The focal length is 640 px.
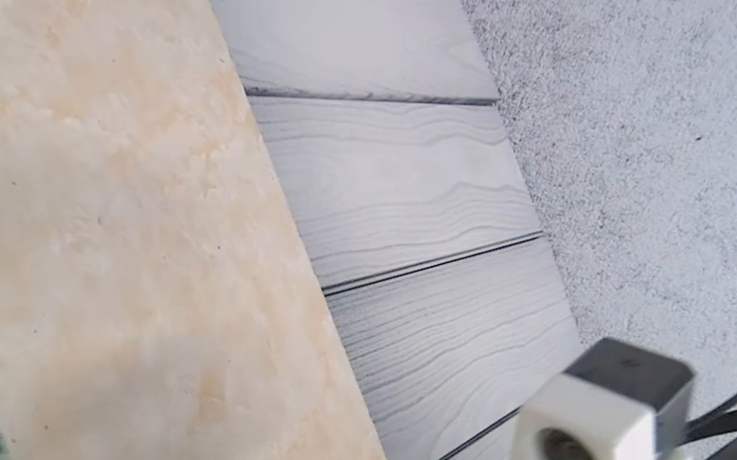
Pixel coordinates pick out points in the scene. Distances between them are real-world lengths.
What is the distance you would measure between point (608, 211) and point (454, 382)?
0.210m

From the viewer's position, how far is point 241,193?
57.6 centimetres

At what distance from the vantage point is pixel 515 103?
2.190 feet

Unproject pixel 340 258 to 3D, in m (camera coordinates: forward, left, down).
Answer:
(0.700, 0.033, 0.034)

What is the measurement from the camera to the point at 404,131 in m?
0.679

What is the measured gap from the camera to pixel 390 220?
0.687 meters

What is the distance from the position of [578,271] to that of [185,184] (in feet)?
1.269

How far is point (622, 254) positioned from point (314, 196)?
11.82 inches

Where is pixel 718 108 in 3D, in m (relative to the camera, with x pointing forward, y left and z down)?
(0.628, -0.285, -0.086)

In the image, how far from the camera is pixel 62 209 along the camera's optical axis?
1.163 feet

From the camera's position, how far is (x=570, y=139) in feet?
2.160

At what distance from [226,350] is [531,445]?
0.997ft

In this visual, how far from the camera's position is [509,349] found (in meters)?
0.675

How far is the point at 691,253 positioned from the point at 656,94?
0.441 ft

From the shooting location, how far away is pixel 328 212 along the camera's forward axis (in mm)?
698

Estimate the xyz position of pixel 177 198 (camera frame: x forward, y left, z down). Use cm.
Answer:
(47.3, 14.4, -2.0)

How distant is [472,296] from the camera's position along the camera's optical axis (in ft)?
2.225

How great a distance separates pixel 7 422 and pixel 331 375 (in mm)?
373
